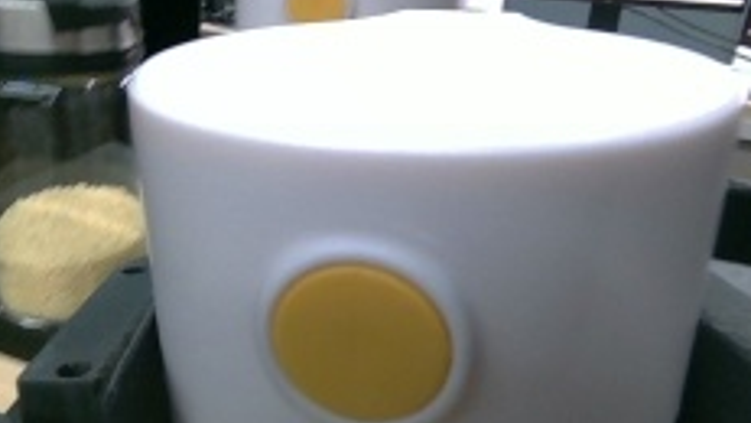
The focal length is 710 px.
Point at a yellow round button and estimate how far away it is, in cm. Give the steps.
Position in the image: (362, 330)
Endpoints: (271, 343), (450, 343)
Apparent span = 450 - 271 = 179 px
Actual span: about 1.5 cm
Depth = focal length * actual span / apparent span = 710 * 1.5 / 179 = 5.9 cm
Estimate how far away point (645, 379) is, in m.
0.066
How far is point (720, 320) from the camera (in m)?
0.078
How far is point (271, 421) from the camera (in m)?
0.065
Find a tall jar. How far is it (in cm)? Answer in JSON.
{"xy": [50, 37], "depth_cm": 20.2}
